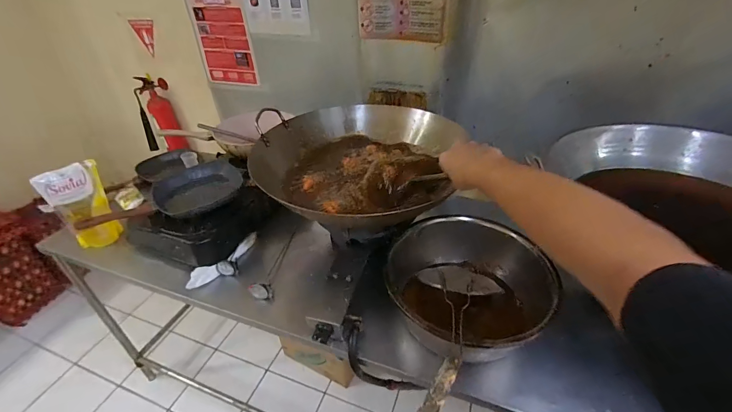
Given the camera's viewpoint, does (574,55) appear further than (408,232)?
Yes

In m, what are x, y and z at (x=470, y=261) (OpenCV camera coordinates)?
(0.277, 0.147, 0.918)

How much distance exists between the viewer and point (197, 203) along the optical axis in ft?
3.17

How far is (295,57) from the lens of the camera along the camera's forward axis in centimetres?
137.5

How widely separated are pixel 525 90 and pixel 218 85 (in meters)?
1.28

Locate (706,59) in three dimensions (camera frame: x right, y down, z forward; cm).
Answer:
(89.8, -38.6, 91.0)

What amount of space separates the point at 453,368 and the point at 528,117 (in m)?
1.12

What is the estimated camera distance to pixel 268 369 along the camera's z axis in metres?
1.51

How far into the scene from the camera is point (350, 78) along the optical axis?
51.99 inches

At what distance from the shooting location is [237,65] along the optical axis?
4.797 feet

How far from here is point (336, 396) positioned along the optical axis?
139.7 centimetres

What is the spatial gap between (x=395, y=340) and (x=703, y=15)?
1077mm

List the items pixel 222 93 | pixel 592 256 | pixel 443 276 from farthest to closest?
pixel 222 93
pixel 443 276
pixel 592 256

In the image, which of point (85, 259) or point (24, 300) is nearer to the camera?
point (85, 259)

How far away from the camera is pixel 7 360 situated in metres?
1.55

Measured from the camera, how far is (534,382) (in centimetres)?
66.4

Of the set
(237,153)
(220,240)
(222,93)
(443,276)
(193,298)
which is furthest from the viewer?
(222,93)

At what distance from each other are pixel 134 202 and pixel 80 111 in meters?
1.28

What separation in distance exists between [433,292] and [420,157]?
1.221ft

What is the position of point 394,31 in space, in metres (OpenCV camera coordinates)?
(0.091, -0.553, 1.092)

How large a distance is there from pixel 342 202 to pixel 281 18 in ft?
2.93

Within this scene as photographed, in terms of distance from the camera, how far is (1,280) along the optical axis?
5.072 feet

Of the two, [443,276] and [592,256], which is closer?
[592,256]
